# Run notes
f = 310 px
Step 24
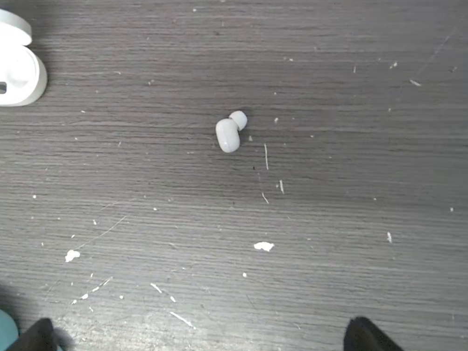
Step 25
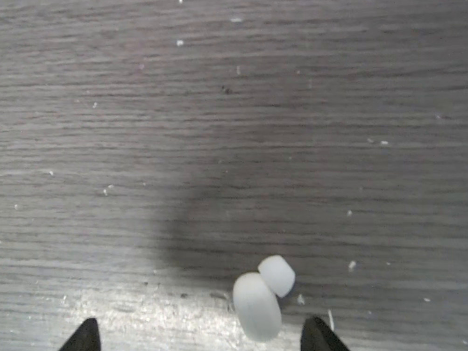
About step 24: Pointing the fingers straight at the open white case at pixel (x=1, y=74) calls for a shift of 14 centimetres to the left and 3 centimetres up.
